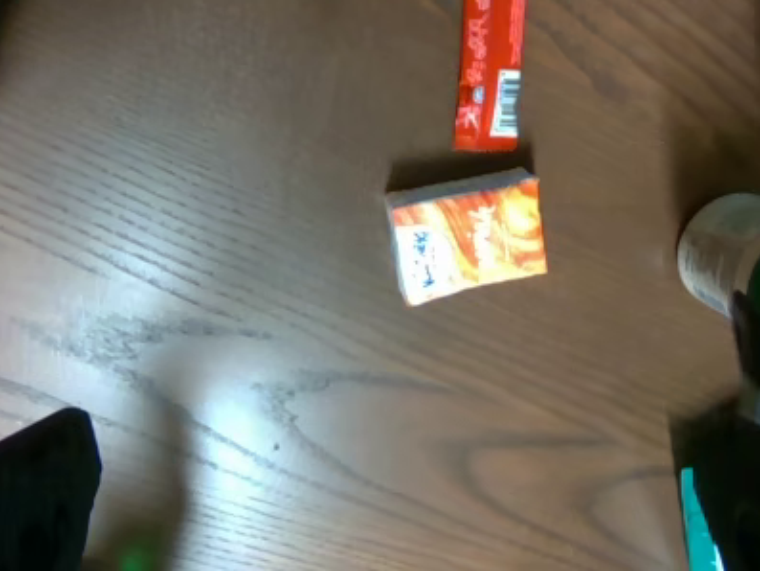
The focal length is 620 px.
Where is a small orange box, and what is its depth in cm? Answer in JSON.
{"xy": [466, 223], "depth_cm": 29.5}
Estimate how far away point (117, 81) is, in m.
0.28
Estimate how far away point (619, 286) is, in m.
0.36
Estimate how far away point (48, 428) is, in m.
0.09
